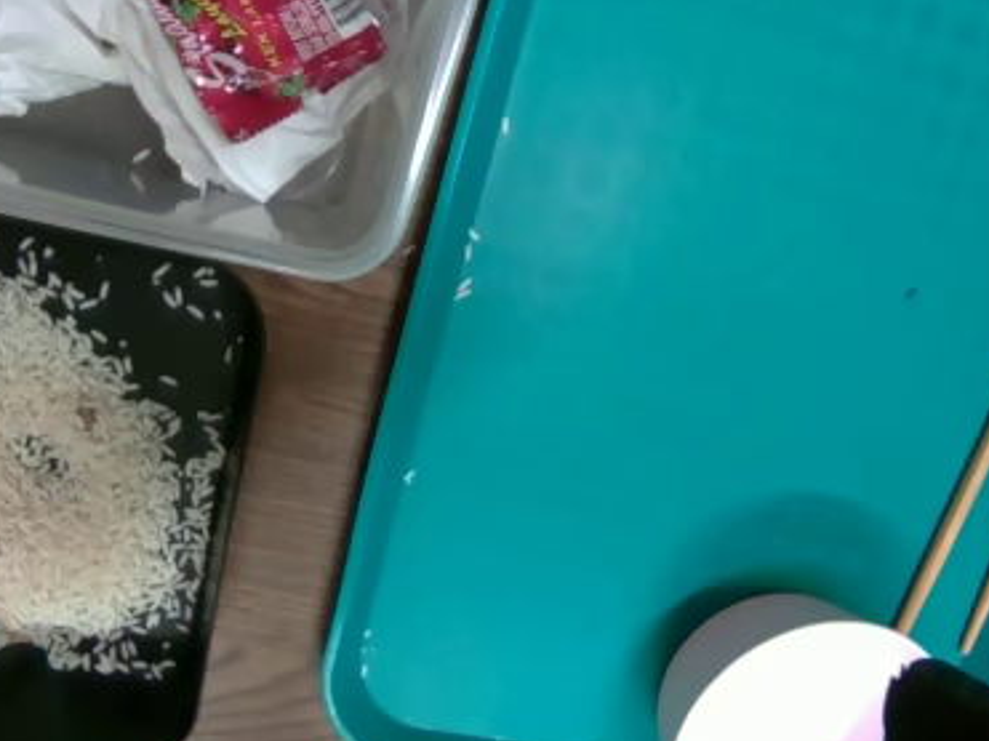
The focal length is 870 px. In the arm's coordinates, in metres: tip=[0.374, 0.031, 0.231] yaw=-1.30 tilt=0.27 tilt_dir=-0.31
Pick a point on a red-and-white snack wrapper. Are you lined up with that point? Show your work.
Red-and-white snack wrapper: at (249, 1)
Spot straight below the gripper: (377, 335)
Gap right in the picture ~ -0.038 m
Gap up in the picture ~ 0.108 m
Picture right, in the arm's axes = (cos(yaw), sin(yaw)) = (cos(-1.30), sin(-1.30)) = (0.267, -0.964)
Picture up, in the arm's axes = (-sin(yaw), cos(yaw)) = (0.964, 0.267)
Move = gap right * picture right + gap up * picture up = -0.038 * (0.267, -0.964) + 0.108 * (0.964, 0.267) = (0.094, 0.065) m
Goal = tip + move = (0.374, 0.031) + (0.094, 0.065) = (0.468, 0.096) m
Distance to move = sqrt(0.094**2 + 0.065**2) = 0.114 m
Lined up (within 0.02 m)? 0.114 >= 0.02, so no
